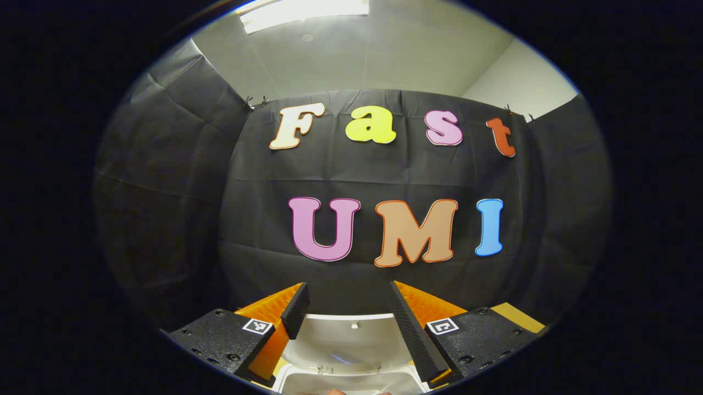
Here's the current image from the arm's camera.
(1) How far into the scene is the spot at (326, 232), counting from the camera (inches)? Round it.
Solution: Close to 26 inches.
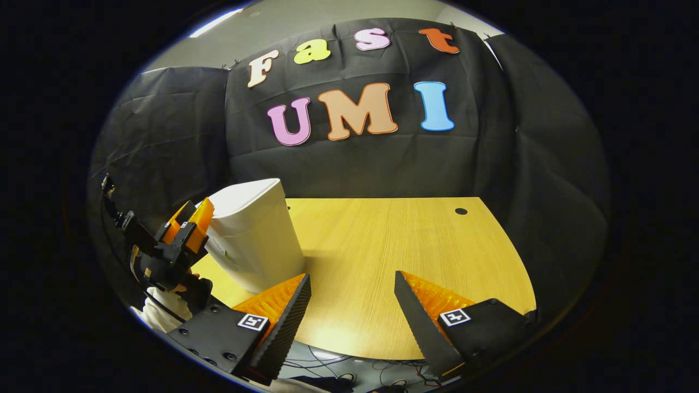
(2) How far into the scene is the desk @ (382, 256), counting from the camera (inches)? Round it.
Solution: Close to 18 inches.
